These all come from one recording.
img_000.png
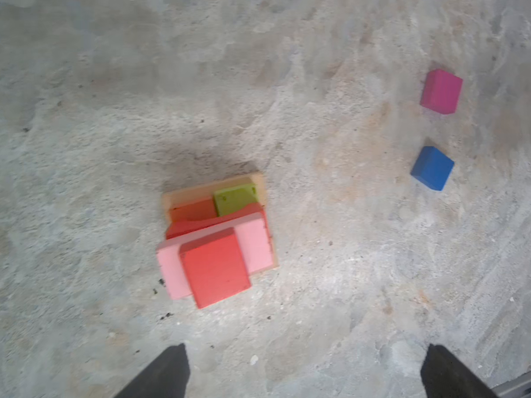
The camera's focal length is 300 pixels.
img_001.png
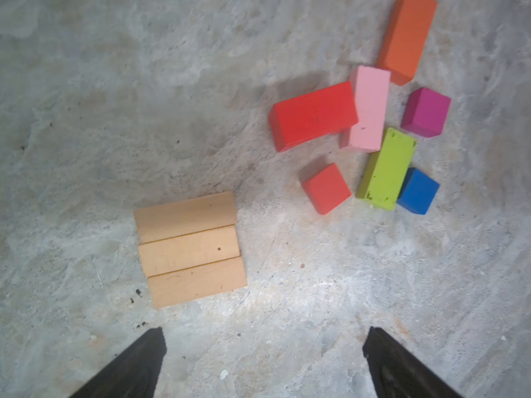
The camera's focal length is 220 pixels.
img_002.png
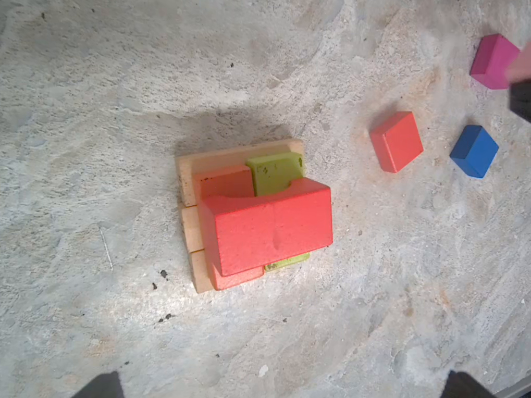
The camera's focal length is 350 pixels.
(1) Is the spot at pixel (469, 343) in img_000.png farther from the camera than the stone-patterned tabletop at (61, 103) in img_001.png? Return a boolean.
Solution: True
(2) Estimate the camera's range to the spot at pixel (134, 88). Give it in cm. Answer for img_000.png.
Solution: Approximately 22.4 cm.
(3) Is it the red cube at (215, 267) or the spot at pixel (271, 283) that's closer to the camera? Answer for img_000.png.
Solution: The red cube at (215, 267).
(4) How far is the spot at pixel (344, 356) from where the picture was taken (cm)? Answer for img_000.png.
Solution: Approximately 29.2 cm.
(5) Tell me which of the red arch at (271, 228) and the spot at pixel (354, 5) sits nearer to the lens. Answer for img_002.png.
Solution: The red arch at (271, 228).
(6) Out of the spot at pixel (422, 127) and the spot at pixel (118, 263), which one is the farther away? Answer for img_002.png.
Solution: The spot at pixel (422, 127).
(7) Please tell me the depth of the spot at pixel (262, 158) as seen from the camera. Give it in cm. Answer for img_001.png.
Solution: Approximately 19.0 cm.
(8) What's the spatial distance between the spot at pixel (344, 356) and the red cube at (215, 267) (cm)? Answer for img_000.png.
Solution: Approximately 20.1 cm.
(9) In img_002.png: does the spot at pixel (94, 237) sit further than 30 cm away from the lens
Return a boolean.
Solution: False
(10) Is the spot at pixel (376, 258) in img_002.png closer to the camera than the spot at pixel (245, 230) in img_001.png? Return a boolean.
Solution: False
